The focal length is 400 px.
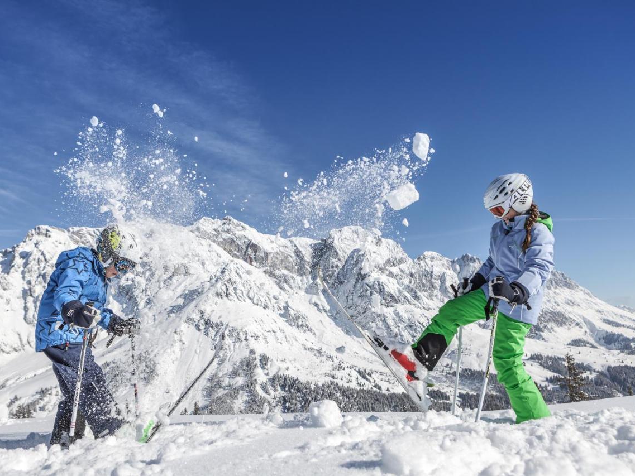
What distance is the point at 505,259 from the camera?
483 centimetres

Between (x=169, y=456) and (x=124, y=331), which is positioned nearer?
(x=169, y=456)

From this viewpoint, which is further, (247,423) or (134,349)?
(134,349)

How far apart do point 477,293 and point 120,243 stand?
466cm

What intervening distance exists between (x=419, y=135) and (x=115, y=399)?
31.8 ft

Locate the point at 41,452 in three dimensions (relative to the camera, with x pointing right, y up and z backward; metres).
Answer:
(-2.18, -1.69, -3.06)

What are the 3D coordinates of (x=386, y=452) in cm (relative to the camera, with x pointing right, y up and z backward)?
(39, -123, -229)

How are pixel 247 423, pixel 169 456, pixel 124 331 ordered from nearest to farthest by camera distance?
pixel 169 456
pixel 247 423
pixel 124 331

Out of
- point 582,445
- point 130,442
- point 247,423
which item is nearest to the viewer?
point 582,445

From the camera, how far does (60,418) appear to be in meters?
4.31

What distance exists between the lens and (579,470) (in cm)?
217

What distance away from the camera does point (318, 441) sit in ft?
9.65

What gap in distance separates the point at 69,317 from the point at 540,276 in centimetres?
502

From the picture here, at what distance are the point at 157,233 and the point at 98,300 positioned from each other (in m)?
57.7

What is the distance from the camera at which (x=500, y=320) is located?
452cm

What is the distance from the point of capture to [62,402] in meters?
4.36

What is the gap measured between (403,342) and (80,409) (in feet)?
12.4

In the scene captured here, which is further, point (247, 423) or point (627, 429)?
point (247, 423)

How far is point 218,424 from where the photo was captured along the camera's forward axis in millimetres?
4333

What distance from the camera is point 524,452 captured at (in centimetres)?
239

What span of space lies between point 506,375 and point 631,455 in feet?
6.89

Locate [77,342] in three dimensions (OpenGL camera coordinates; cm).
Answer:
(-283, -123, -460)

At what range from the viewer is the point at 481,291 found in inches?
191
